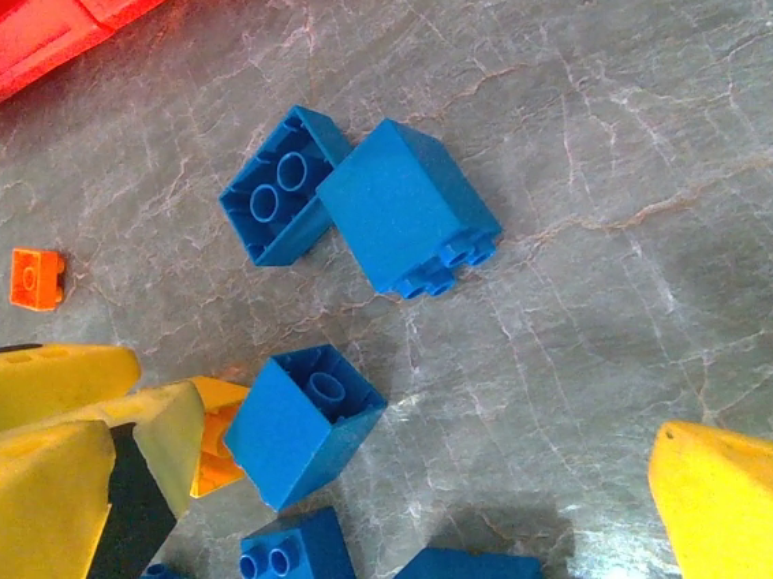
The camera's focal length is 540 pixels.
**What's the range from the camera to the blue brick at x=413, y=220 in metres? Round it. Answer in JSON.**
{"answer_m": 0.14}

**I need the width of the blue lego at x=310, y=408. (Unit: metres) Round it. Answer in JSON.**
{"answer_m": 0.04}

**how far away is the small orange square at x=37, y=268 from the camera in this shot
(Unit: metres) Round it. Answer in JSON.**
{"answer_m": 0.29}

